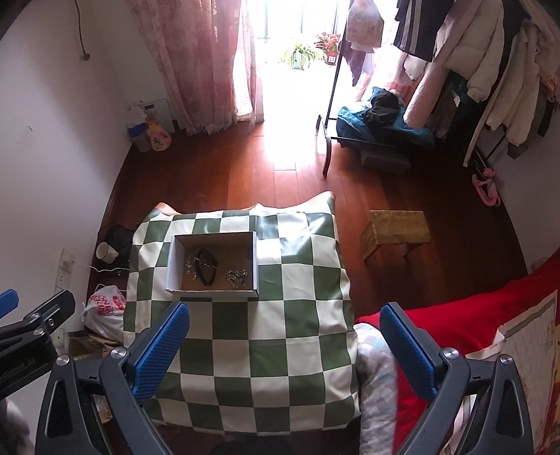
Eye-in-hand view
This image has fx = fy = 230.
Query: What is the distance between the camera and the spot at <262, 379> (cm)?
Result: About 38.3 cm
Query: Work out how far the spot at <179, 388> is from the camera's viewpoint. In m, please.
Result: About 0.363 m
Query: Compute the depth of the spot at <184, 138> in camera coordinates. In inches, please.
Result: About 55.1 in
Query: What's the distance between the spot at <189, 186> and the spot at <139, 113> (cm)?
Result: About 68.1 cm
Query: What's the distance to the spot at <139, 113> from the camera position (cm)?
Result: About 118.6 cm
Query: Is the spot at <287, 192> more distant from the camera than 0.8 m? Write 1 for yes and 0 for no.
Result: 1
